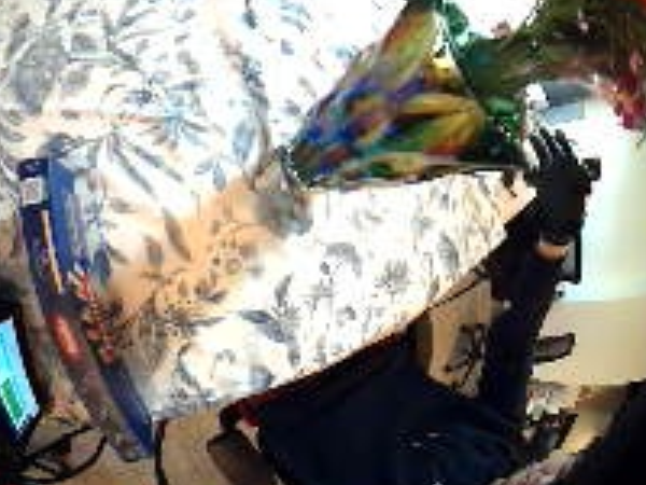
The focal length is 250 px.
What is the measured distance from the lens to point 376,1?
42.0cm

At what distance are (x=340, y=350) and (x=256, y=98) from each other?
359mm

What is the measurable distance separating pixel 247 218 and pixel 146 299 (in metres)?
0.136

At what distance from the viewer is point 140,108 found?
0.636ft

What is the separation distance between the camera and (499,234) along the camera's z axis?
2.497 feet

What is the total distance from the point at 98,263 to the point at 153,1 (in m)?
0.325

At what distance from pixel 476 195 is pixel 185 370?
0.747 m

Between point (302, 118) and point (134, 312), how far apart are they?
30.4 cm

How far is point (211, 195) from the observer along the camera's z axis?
246 mm

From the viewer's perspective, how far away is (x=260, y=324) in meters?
0.283

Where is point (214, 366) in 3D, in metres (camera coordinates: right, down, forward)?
(-0.115, 0.142, 0.252)

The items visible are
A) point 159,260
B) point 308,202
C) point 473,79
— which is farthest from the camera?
point 308,202

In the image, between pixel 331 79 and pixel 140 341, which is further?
pixel 331 79

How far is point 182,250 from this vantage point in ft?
0.758

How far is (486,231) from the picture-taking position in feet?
2.229

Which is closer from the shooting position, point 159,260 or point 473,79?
point 473,79

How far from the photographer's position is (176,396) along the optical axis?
0.226 meters

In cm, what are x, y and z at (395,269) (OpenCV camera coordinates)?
(12.1, 4.8, 41.9)

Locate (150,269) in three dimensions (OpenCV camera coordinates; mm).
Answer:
(-166, 32, 213)

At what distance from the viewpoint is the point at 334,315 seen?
0.346 m

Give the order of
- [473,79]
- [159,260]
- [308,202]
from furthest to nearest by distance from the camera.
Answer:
1. [308,202]
2. [159,260]
3. [473,79]

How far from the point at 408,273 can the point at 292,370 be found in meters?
0.253

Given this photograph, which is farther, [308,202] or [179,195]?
[308,202]
